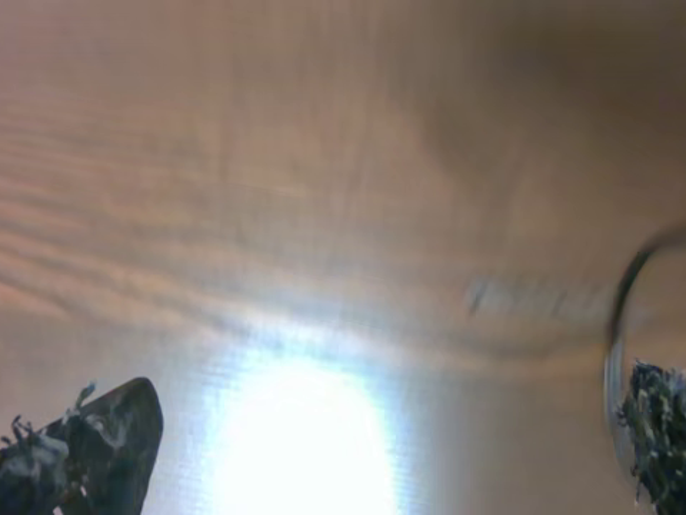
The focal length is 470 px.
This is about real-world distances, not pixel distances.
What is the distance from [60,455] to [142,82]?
8.47 inches

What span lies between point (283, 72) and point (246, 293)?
111 mm

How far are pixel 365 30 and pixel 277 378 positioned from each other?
0.18 meters

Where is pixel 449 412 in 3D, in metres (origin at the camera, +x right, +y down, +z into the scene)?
(0.054, 0.078, 0.229)

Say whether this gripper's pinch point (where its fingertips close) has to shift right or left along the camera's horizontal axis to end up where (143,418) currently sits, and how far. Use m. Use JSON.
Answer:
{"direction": "left", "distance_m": 0.046}

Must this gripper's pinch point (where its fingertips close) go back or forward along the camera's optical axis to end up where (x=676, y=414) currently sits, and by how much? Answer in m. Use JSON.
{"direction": "back", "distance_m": 0.022}

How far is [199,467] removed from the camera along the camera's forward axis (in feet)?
0.84

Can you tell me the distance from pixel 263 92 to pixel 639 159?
18.0 cm

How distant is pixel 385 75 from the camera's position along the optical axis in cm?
21.8

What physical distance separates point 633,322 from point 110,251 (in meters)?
0.27

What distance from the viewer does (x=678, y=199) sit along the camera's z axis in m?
0.20

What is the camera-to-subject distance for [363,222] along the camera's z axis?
227 millimetres

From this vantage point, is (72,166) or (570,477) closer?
(570,477)

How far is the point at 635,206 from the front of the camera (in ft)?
0.67

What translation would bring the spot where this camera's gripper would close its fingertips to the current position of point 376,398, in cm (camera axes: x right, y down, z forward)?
(1.0, 3.7, 14.0)

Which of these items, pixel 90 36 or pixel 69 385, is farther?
pixel 69 385

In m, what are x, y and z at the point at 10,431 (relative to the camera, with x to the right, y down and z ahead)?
(-0.187, 0.098, 0.276)

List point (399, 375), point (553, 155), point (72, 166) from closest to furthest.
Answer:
point (553, 155) → point (399, 375) → point (72, 166)

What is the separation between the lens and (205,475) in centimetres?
25.7

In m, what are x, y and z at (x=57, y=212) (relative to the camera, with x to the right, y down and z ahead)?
(-0.151, -0.024, 0.257)

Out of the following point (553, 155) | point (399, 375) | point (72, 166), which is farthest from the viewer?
point (72, 166)

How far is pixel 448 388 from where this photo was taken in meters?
0.23

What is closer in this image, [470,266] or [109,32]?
[470,266]

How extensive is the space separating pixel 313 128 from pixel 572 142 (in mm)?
122

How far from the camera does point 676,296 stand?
0.20 metres

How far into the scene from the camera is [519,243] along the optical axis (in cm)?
21.4

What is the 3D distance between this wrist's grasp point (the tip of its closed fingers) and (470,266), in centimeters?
14.0
